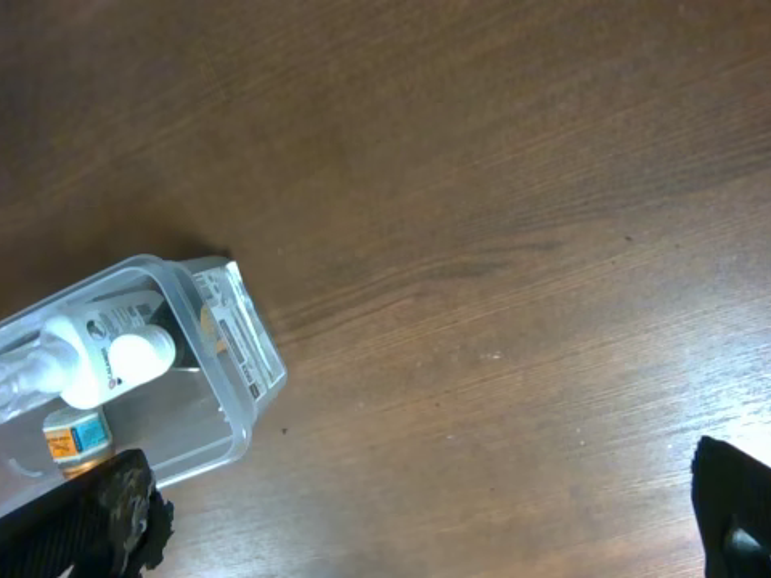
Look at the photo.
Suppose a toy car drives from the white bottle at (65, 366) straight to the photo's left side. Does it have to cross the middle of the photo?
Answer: no
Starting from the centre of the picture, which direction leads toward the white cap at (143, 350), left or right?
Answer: left
